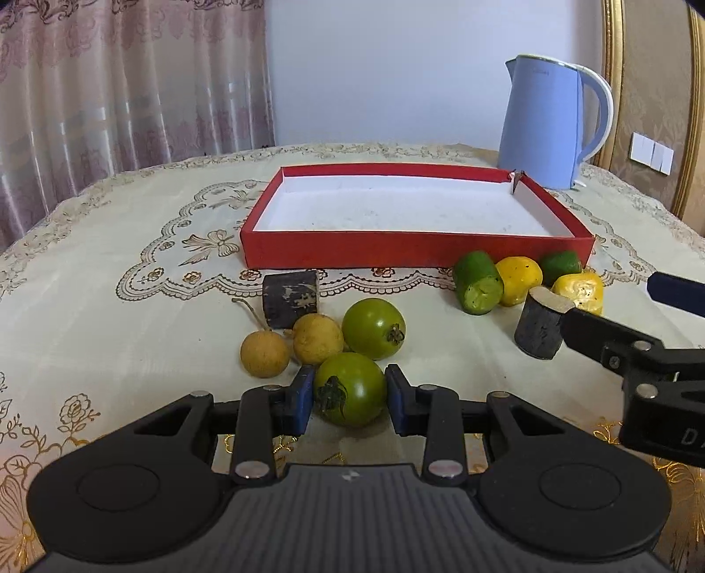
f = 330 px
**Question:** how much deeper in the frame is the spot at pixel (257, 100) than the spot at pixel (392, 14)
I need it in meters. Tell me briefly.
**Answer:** Close to 0.309 meters.

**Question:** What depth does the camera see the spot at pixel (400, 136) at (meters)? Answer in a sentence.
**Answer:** The spot at pixel (400, 136) sits about 1.152 meters away.

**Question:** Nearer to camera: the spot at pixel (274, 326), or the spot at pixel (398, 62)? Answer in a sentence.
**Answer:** The spot at pixel (274, 326) is closer to the camera.

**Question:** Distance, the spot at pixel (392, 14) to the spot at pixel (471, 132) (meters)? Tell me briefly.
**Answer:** Somewhere around 0.543 meters.

